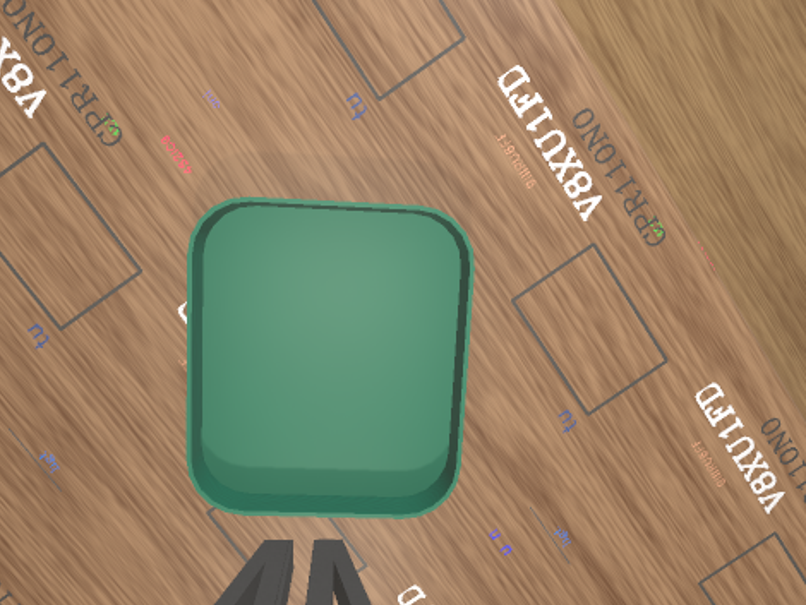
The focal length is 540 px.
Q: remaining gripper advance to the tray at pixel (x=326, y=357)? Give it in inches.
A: 5.6
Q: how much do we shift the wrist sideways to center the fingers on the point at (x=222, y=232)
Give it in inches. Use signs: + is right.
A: -1.9
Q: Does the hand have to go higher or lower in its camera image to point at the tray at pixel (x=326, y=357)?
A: up
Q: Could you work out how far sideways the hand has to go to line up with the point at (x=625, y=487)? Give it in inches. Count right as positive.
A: 5.7
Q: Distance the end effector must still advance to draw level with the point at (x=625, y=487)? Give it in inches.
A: 5.8
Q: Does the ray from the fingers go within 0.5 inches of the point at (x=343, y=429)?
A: No
